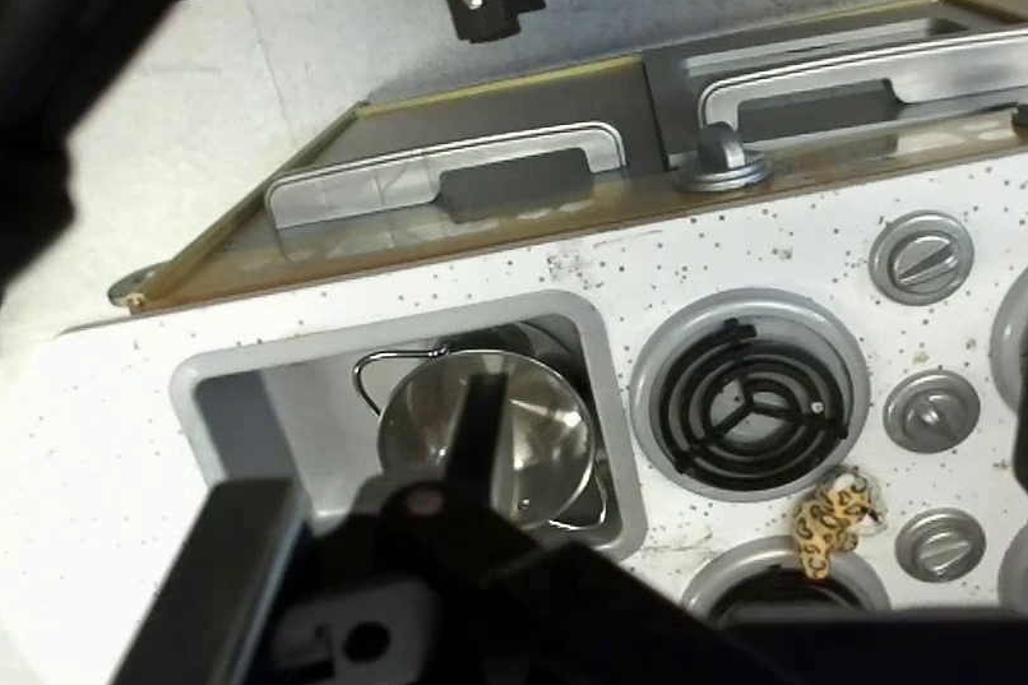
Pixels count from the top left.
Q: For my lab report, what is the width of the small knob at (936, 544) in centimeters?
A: 4.9 centimetres.
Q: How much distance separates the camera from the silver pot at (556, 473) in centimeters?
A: 12.8 centimetres.
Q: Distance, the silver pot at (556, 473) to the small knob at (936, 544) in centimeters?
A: 48.0 centimetres.
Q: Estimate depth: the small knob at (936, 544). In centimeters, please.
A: 54.8 centimetres.
